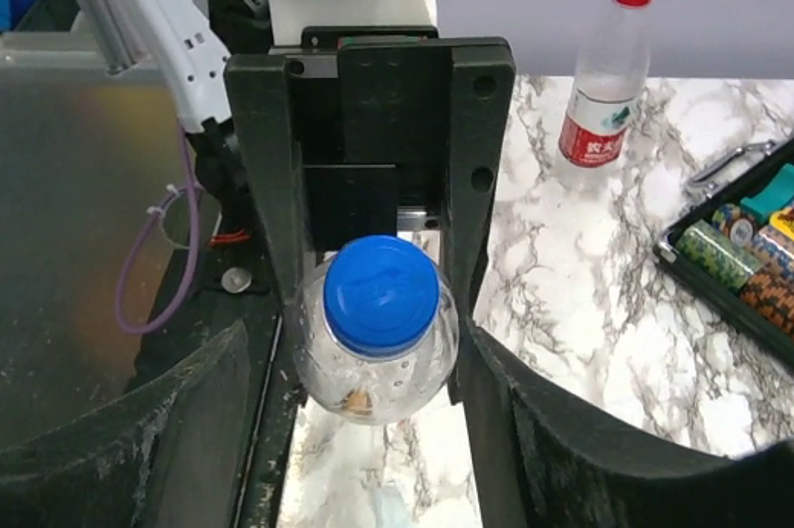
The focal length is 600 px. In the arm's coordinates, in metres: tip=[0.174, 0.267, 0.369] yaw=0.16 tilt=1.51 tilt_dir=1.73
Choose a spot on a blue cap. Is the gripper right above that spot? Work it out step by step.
Blue cap: at (382, 281)
Where the gripper would land: (353, 341)
Error right in the picture ≈ 0.008 m
Error up in the picture ≈ 0.012 m
Picture right, in the arm's axes = (cos(yaw), sin(yaw)) = (cos(0.16), sin(0.16)) = (0.987, 0.159)
Picture up, in the arm's axes = (-sin(yaw), cos(yaw)) = (-0.159, 0.987)
Move = error right × picture right + error up × picture up = 0.008 × (0.987, 0.159) + 0.012 × (-0.159, 0.987) = (0.006, 0.013) m
New position = tip + move = (0.174, 0.267) + (0.006, 0.013) = (0.180, 0.280) m
Length of the move = √(0.006² + 0.013²) = 0.014 m
Lined up (within 0.02 m)? 0.014 < 0.02, so yes
